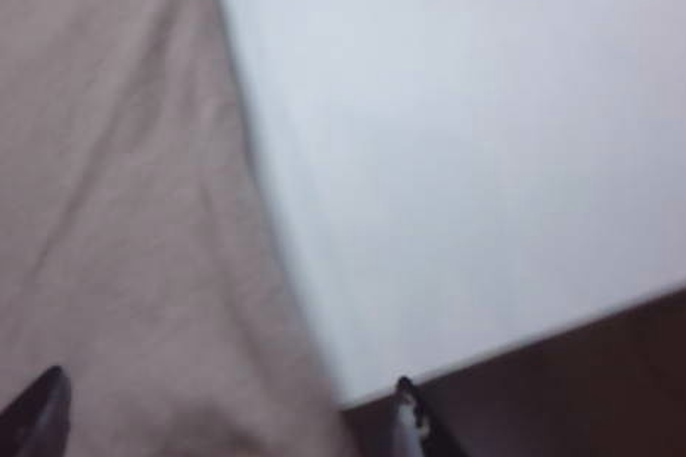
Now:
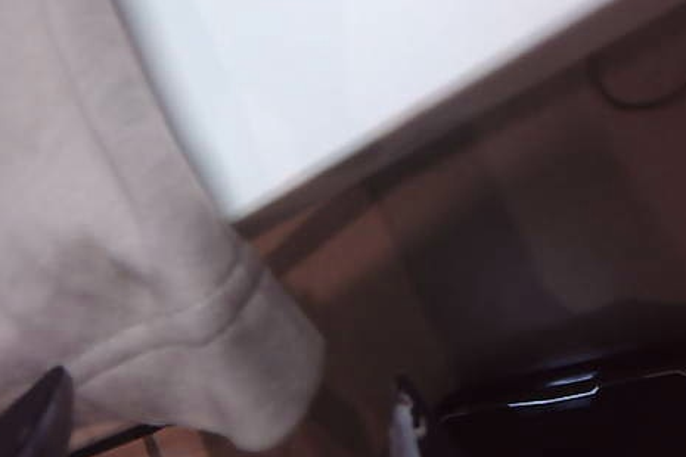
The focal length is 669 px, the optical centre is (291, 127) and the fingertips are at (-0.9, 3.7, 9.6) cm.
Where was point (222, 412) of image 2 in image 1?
out of view
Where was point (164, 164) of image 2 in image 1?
[305, 359]
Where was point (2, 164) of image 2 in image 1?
[120, 329]
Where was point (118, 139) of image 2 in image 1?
[269, 334]
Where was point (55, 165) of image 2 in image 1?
[182, 339]
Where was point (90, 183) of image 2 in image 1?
[220, 360]
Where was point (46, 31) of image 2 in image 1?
[193, 227]
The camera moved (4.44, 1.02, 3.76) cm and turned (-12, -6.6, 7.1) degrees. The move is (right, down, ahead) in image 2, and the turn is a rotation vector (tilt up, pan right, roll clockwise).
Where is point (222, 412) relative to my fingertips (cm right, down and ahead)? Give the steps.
Match in image 1: out of view, so can't triangulate
Estimated depth ≈ 11.7 cm
Right of the camera = (x - centre x) * depth / focal length = (222 - 291) * 11.7 / 669 = -1.2 cm
Down from the camera = (y - centre y) * depth / focal length = (412 - 127) * 11.7 / 669 = 5.0 cm
Offset = (right, down, depth) - fingertips = (-1.2, 5.0, 11.7) - (-0.9, 3.7, 9.6) = (-0.3, 1.3, 2.1) cm
If I closed now, would that point be between the fingertips? no
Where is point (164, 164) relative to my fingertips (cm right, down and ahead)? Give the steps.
Match in image 1: (305, 359)
Lens distortion: small
Corrected for the turn = (305, 359) rotated by (12, 6.6, -7.1) degrees = (399, 204)
Shift in x = 399 - 164 = 235 px
Pixels from centre = 399 - 291 = 108 px
Depth = (focal length * move right - pixels from centre * move ahead) / shift = (669 * 4.44 - 108 * 3.76) / 235 = (2970.36 - 406.08) / 235 = 2564.28 / 235 = 10.9 cm
Right of the camera = (x - centre x) * depth / focal length = (164 - 291) * 10.9 / 669 = -2.1 cm
Down from the camera = (y - centre y) * depth / focal length = (164 - 127) * 10.9 / 669 = 0.6 cm
Offset = (right, down, depth) - fingertips = (-2.1, 0.6, 10.9) - (-0.9, 3.7, 9.6) = (-1.2, -3.1, 1.3) cm
If I closed now, would that point be between the fingertips? no
